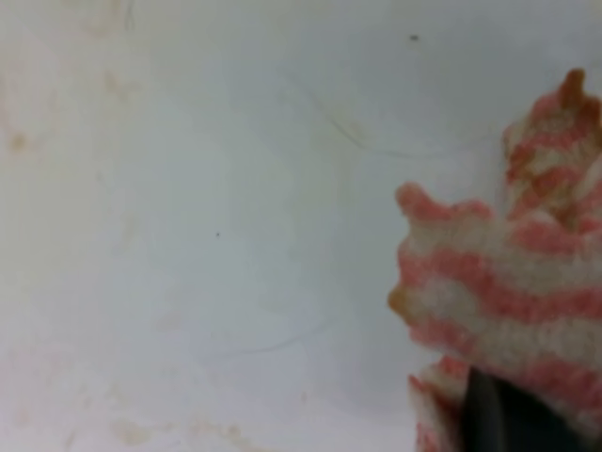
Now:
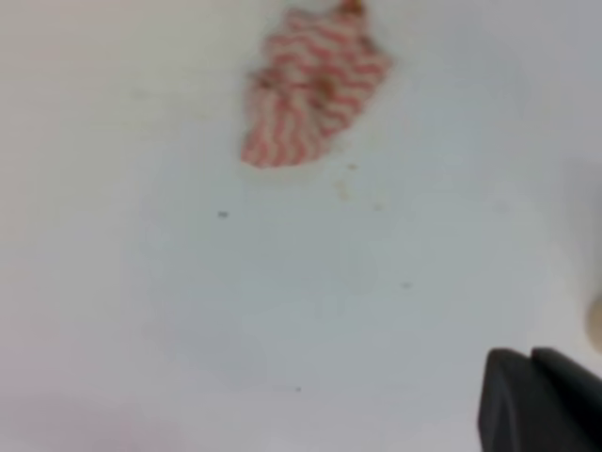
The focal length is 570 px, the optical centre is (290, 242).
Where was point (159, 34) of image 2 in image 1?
[175, 340]
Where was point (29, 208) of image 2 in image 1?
out of view
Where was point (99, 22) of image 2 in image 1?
[63, 353]
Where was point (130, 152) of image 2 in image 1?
out of view
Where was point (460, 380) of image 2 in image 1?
out of view
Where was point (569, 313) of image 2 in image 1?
out of view
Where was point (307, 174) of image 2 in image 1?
out of view
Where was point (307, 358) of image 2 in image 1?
out of view
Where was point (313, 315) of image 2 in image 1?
out of view
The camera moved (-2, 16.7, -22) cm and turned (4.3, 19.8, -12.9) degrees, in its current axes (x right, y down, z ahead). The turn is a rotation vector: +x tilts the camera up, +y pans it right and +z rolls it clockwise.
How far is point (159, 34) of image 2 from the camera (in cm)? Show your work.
In image 1: (175, 340)
Lens distortion: small
With the camera's turn undone = (175, 340) rotated by (-4.3, -19.8, 12.9) degrees = (-87, 346)
Disparity in y = 346 − 34 = 312 px
Pixels from centre = 346 − 242 = 104 px
Depth = (focal length × move down − pixels from centre × move ahead) / disparity = (570 × 16.7 − 104 × (-22)) / 312 = (9519 − (-2288)) / 312 = 11807 / 312 = 37.8 cm
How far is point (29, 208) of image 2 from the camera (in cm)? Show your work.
In image 1: out of view, so can't triangulate
Estimated depth ≈ 35.7 cm
